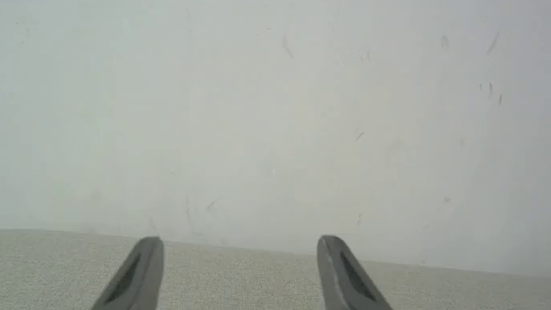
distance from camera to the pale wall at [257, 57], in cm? The pale wall at [257, 57] sits about 51.8 cm away.
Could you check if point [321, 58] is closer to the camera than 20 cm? no
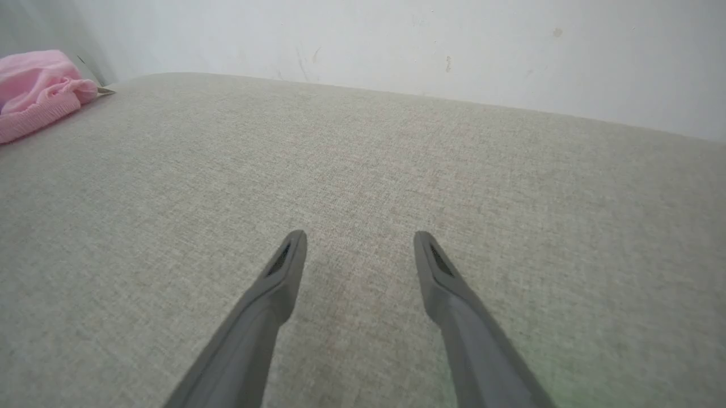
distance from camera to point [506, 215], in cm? Point [506, 215] sits about 13.1 cm away.
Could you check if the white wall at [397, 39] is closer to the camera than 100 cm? yes
